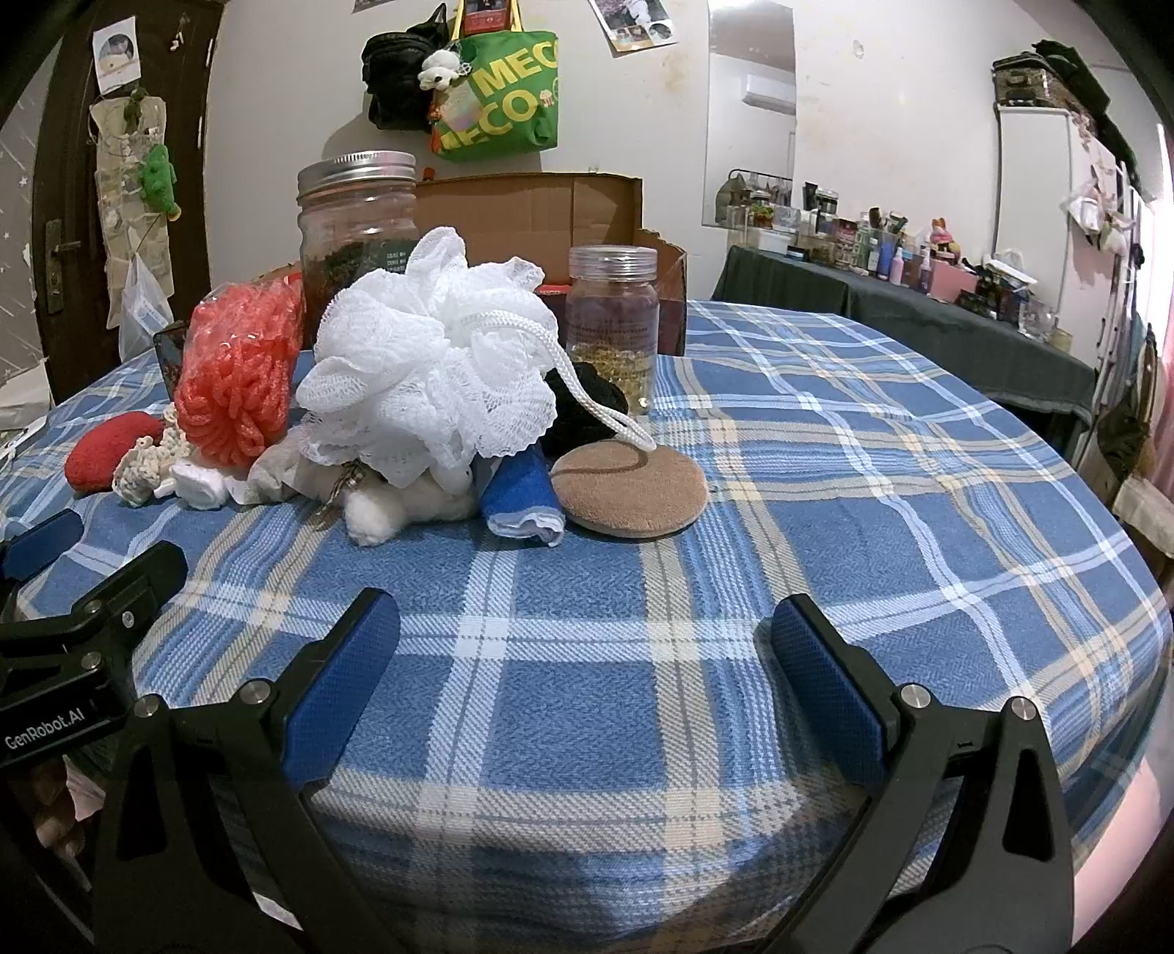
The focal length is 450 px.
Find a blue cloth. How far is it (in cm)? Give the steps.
Pixel: (519, 505)
Opposite edges: (480, 511), (554, 492)
Size in pixels = √((554 − 480)² + (511 − 492)²) = 76 px
Physical size ≈ 2.3 cm
Distance from the camera = focal length × physical size ÷ size in pixels = 450 × 2.3 ÷ 76 = 13.6 cm
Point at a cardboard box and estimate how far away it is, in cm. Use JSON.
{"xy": [532, 216], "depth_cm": 46.2}
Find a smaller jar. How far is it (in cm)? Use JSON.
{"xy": [613, 306], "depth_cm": 18.9}
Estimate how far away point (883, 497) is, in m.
0.157
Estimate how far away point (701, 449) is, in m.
0.185
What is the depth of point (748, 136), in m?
1.040
